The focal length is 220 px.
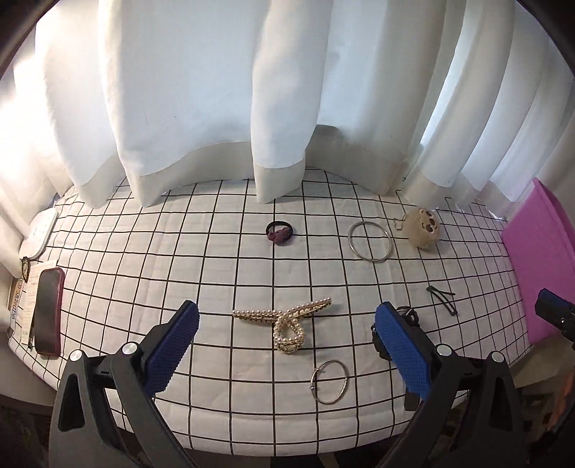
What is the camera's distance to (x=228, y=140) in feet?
1.077

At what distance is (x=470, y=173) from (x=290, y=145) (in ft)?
1.274

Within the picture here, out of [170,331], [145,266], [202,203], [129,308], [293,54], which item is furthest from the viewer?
[202,203]

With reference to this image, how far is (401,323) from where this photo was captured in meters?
0.085

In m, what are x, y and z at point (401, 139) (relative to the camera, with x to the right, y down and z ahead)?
(0.180, -0.161, 0.288)

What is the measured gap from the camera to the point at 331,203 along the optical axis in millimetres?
355

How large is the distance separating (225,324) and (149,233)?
189 mm

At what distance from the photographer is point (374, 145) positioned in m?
0.326

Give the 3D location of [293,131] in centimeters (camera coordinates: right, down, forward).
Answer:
(0.8, -13.7, 25.4)

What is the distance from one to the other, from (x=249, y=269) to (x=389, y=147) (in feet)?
0.947

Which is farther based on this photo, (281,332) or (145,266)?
(145,266)

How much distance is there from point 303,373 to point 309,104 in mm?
310

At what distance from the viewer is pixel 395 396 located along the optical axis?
0.194 meters

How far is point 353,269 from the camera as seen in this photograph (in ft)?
0.952

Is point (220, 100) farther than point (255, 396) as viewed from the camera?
Yes

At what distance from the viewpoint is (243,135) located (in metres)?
0.327

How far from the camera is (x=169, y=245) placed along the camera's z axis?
28.9 cm
